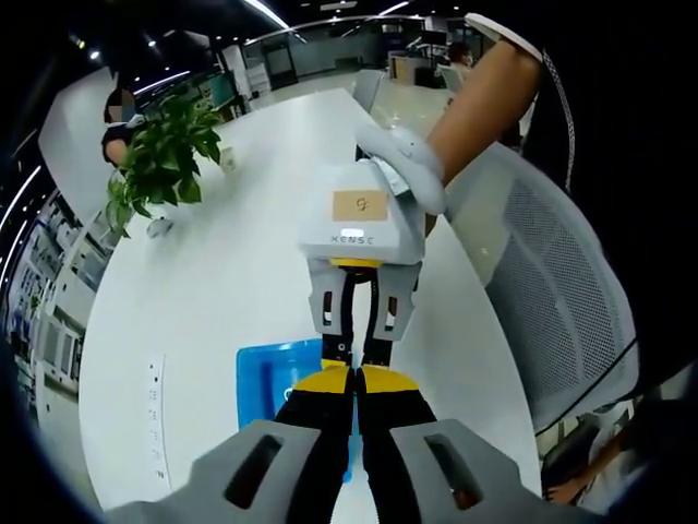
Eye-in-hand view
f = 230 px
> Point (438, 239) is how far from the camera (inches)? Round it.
Approximately 15 inches.
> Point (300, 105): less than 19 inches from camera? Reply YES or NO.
NO.
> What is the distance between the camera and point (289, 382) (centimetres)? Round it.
Approximately 26 centimetres.
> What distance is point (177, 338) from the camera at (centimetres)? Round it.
Approximately 32 centimetres.
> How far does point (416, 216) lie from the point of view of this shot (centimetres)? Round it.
Approximately 12 centimetres.
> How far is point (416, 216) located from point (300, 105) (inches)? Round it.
Approximately 53 inches.
